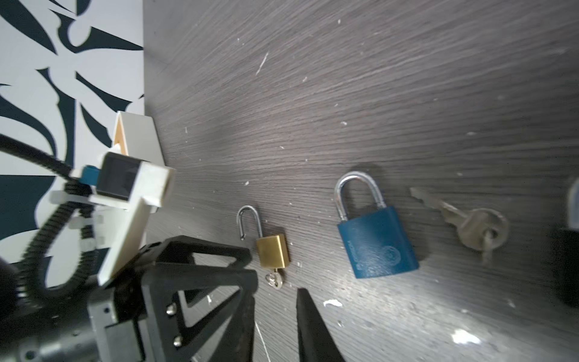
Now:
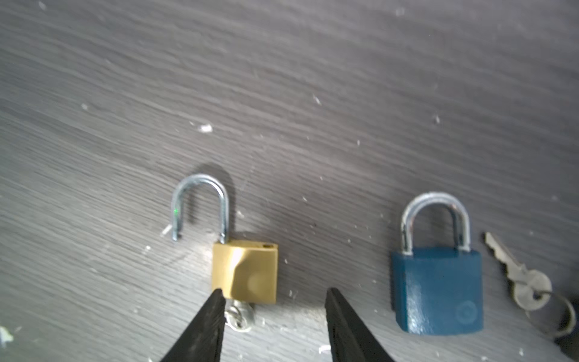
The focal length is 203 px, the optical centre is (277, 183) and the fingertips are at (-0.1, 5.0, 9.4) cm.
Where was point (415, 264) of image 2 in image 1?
[344, 225]
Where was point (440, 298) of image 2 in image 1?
[367, 247]
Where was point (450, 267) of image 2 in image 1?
[371, 222]
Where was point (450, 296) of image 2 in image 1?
[374, 244]
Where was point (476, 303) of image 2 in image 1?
[397, 247]
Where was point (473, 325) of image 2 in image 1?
[401, 265]
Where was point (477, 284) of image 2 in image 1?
[396, 231]
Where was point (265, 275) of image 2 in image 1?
[276, 251]
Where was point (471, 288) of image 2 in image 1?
[389, 235]
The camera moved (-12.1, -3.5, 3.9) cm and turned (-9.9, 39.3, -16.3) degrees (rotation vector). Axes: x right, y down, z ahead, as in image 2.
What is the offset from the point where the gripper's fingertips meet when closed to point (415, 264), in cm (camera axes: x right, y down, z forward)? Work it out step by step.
Match in image 1: (344, 225)
Lens distortion: small
Without the rotation = (344, 225) rotated by (9.9, -39.3, 16.3) degrees = (191, 186)
Shift in x = 191 − 415 = -224 px
Pixels from centre = 191 − 277 = -86 px
Depth = (focal length × move right − pixels from centre × move ahead) ÷ shift = (203 × (-12.1) − (-86) × 3.9) ÷ (-224) = (-2456.3 − (-335.4)) ÷ (-224) = -2120.9 ÷ (-224) = 9.5 cm
Right of the camera ≈ 6.5 cm
Down from the camera ≈ 3.5 cm
Offset = (right, down, depth) − fingertips = (6.5, 3.5, 9.5) − (-0.1, 5.0, 9.4) = (6.6, -1.5, 0.1) cm
Is that point where the fingertips would close? no
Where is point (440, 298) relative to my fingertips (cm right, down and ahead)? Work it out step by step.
Match in image 1: (367, 247)
Lens distortion: small
Without the rotation = (367, 247) rotated by (9.9, -39.3, 16.3) degrees = (207, 209)
Shift in x = 207 − 440 = -233 px
Pixels from centre = 207 − 277 = -70 px
Depth = (focal length × move right − pixels from centre × move ahead) ÷ shift = (203 × (-12.1) − (-70) × 3.9) ÷ (-233) = (-2456.3 − (-273)) ÷ (-233) = -2183.3 ÷ (-233) = 9.4 cm
Right of the camera ≈ 7.6 cm
Down from the camera ≈ 5.0 cm
Offset = (right, down, depth) − fingertips = (7.6, 5.0, 9.4) − (-0.1, 5.0, 9.4) = (7.7, 0.0, 0.0) cm
Is that point where the fingertips would close? no
